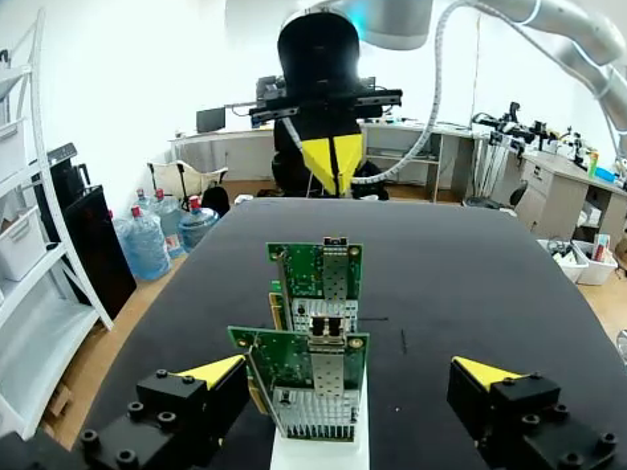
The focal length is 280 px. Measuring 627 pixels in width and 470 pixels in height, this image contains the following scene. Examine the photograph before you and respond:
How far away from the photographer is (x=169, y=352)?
0.279m

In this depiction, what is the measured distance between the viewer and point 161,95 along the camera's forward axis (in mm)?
2146

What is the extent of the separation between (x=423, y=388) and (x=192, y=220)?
1.557 metres

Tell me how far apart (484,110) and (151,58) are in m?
3.314

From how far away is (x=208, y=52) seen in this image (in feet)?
8.344

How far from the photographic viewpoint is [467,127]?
234.2 cm

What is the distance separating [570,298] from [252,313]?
492 mm

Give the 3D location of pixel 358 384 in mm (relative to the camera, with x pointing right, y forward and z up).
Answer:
(22, 129, -78)

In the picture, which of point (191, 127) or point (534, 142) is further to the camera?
point (191, 127)

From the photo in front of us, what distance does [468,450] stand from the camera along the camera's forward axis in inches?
6.21

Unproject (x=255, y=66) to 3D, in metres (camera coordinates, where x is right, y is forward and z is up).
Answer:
(-0.679, 2.595, 1.829)

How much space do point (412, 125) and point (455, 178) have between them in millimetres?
827

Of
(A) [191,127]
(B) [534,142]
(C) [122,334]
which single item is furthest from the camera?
(A) [191,127]

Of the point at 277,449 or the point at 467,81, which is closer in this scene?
the point at 277,449

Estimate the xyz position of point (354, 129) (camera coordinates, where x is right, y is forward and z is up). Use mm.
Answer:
(31, 212, 86)

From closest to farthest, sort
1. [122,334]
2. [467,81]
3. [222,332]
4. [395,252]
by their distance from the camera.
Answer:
[222,332], [395,252], [122,334], [467,81]

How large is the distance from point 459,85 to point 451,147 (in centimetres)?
71.0

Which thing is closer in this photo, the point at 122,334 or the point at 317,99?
the point at 317,99

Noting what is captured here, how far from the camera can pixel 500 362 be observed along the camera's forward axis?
0.770 ft

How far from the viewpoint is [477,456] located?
0.151 meters

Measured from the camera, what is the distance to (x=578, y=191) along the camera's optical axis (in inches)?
49.68

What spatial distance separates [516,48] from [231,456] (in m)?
3.526

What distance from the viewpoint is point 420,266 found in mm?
405
